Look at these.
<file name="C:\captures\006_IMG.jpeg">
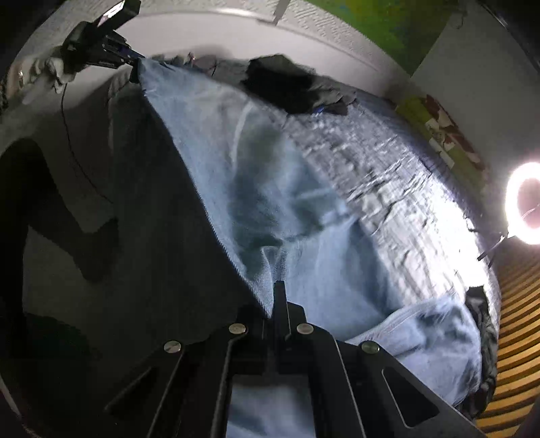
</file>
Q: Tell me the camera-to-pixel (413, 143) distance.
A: around 77.6 centimeters
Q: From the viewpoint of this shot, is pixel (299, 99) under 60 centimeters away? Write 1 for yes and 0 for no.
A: 1
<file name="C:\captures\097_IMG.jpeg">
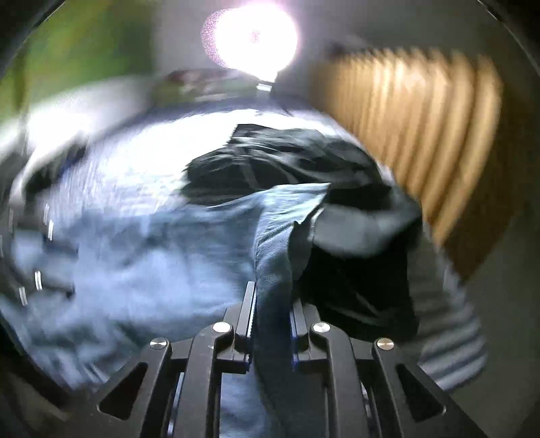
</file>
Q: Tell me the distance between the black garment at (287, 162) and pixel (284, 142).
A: around 5.9 centimeters
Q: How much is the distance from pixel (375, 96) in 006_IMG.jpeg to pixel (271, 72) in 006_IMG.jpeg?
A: around 122.3 centimeters
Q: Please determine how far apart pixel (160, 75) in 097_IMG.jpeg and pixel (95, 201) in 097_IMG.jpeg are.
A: around 187.8 centimeters
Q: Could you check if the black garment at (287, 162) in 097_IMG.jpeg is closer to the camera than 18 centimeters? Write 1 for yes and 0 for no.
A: 0
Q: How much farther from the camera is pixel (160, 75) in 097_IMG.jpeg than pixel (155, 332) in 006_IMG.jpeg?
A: 120.3 centimeters
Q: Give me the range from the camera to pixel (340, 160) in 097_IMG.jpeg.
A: around 26.4 centimeters
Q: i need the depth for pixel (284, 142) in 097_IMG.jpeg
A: around 30.9 centimeters
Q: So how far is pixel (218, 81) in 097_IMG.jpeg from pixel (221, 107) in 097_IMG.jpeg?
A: around 49.6 centimeters
